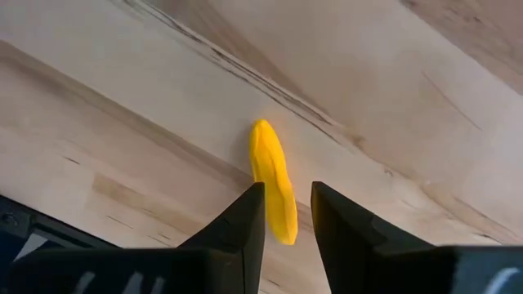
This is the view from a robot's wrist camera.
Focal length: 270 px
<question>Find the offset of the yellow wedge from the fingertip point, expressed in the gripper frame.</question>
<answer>Left 0.8cm, up 0.3cm and forward 0.9cm.</answer>
